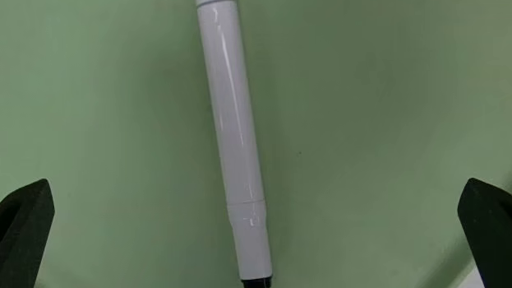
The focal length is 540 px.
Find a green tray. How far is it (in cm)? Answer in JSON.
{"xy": [6, 85], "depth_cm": 24.2}
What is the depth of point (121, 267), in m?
0.242
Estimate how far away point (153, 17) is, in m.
0.229
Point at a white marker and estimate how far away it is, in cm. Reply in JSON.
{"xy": [229, 110], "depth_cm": 21.5}
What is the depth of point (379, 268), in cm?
22.4
